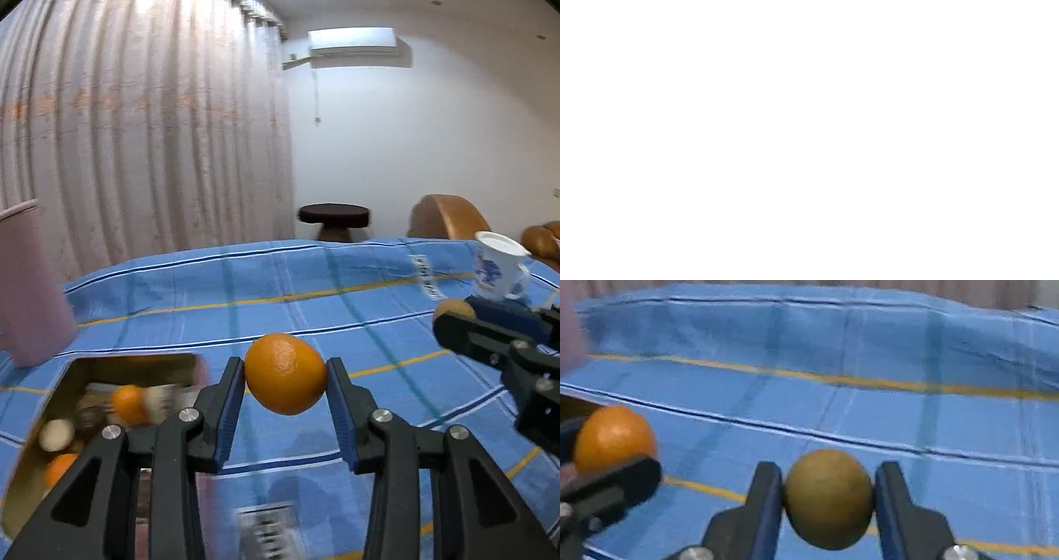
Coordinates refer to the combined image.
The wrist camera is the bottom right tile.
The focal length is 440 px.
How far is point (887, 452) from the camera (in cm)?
29.8
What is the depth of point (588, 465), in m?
0.15
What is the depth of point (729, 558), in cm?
7.8
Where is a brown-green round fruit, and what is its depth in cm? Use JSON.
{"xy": [828, 497], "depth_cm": 11.0}
